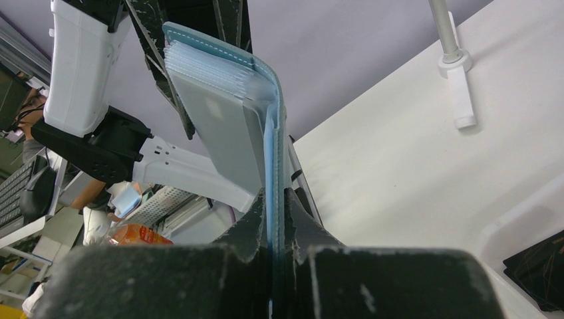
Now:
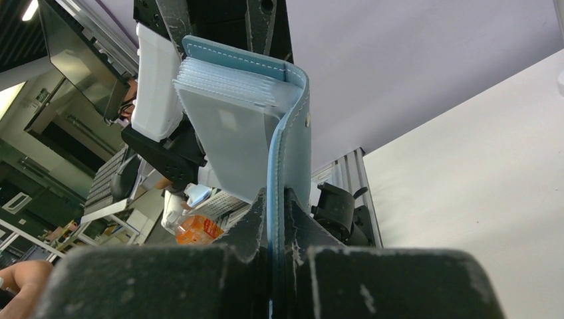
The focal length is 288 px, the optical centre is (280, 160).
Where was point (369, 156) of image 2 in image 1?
[298, 142]
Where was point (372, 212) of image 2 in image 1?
[308, 193]
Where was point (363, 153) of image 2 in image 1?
[292, 140]
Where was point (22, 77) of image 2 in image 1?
out of view
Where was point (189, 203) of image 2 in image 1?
[117, 214]
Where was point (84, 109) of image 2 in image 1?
out of view
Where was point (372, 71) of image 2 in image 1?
[293, 62]
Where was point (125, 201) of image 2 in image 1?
[43, 219]
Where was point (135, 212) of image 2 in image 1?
[43, 240]
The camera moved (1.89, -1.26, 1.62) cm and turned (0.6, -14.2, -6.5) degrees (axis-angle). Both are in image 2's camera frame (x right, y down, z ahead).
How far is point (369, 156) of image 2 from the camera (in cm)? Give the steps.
Same point in image 1: (298, 142)
Lens distortion: small
Corrected for the turn = (298, 142) rotated by (-0.6, 14.2, 6.5) degrees = (374, 151)
Shift in x = 374 - 369 = 5 px, too small to triangulate
Depth by eye ≈ 71.2 cm
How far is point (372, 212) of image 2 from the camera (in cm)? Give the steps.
Same point in image 1: (308, 193)
Lens distortion: small
Corrected for the turn = (308, 193) rotated by (-0.6, 14.2, 6.5) degrees = (379, 205)
Shift in x = 379 - 372 = 7 px, too small to triangulate
Depth by eye ≈ 57.8 cm
